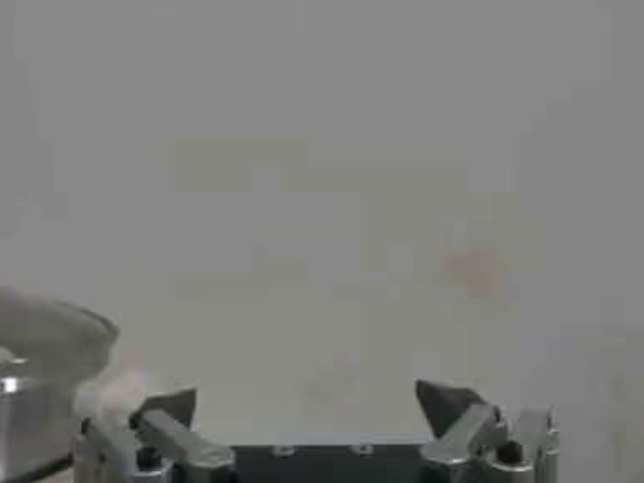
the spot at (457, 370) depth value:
27 in
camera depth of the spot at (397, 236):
27 in
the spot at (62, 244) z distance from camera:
27 in
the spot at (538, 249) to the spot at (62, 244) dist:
24 in
